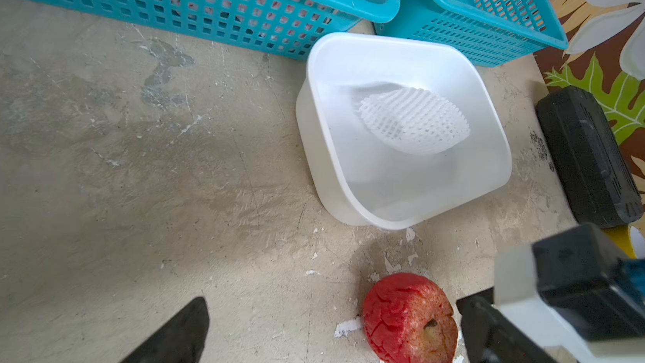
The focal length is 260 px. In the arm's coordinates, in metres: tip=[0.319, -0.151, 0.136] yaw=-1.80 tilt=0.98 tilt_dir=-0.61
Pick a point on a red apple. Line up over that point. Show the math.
Red apple: at (407, 311)
Going straight down, the gripper lands at: (258, 299)
Gap right in the picture ≈ 0.091 m
Gap up in the picture ≈ -0.007 m
Picture right, in the arm's axes = (cos(yaw), sin(yaw)) = (cos(-1.80), sin(-1.80)) = (-0.227, -0.974)
Picture up, in the arm's axes = (-sin(yaw), cos(yaw)) = (0.974, -0.227)
Move = gap right · picture right + gap up · picture up = 0.091 · (-0.227, -0.974) + (-0.007) · (0.974, -0.227) = (-0.027, -0.087) m
Goal = tip + move = (0.319, -0.151) + (-0.027, -0.087) = (0.292, -0.238) m
Distance to move = √((-0.027)² + (-0.087)²) = 0.091 m
Lined up before the move (within 0.02 m)? 0.091 ≥ 0.02, so no
